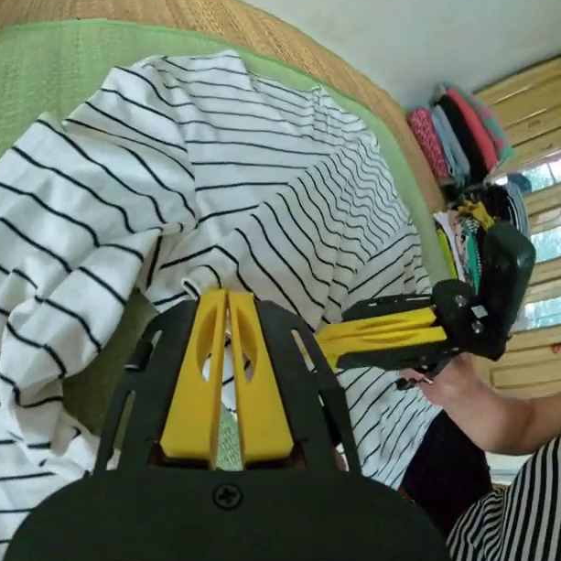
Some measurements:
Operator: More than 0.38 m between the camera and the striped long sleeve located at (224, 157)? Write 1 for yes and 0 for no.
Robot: 0
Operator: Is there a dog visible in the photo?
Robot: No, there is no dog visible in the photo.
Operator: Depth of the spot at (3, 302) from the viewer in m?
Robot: 0.103
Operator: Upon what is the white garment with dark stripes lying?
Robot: The white garment with dark stripes is lying on a green mat.
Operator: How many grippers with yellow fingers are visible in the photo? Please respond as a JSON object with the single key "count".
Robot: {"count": 2}
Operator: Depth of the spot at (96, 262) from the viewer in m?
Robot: 0.142
